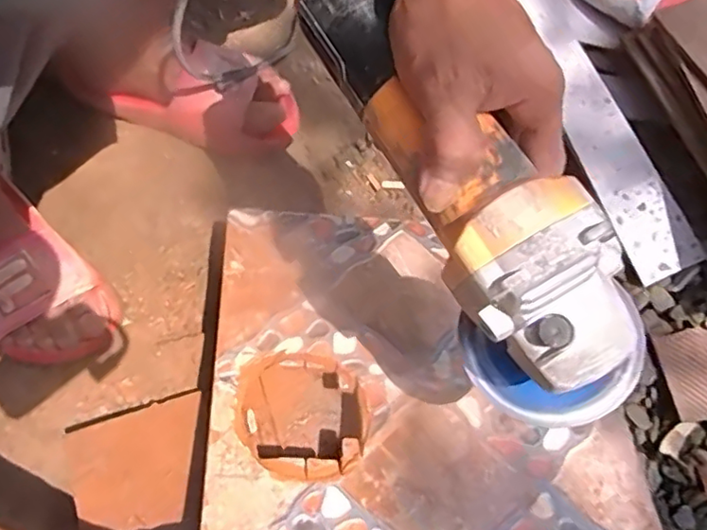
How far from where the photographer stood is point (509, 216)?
10.65 inches

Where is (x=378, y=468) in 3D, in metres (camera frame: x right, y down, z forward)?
(0.015, 0.135, 0.397)

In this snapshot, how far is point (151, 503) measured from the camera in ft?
1.329

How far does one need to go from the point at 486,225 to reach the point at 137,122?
0.425 meters

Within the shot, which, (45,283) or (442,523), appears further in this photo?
(45,283)

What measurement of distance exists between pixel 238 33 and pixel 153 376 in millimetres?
392

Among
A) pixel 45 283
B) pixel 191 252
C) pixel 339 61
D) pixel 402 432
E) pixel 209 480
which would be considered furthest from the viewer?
pixel 191 252

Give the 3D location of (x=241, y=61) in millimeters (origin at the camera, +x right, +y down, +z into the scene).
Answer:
(-114, -206, 591)

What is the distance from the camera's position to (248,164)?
23.05 inches

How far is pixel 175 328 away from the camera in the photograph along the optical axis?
0.499 metres

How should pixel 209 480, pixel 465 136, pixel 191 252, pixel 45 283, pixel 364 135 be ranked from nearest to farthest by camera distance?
pixel 465 136 < pixel 209 480 < pixel 45 283 < pixel 191 252 < pixel 364 135

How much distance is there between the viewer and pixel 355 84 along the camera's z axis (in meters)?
0.315

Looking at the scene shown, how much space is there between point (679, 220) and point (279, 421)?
0.433 meters

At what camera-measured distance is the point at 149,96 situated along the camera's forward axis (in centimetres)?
56.0

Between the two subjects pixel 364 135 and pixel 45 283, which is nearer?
pixel 45 283

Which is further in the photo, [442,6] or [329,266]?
[329,266]

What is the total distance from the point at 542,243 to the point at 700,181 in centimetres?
45.4

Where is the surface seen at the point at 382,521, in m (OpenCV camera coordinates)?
(0.017, 0.161, 0.378)

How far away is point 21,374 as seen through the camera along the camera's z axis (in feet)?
1.504

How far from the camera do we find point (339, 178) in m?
0.611

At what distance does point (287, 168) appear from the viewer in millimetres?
596

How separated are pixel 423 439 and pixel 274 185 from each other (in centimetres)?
29.3

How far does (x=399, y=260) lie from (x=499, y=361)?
174 millimetres
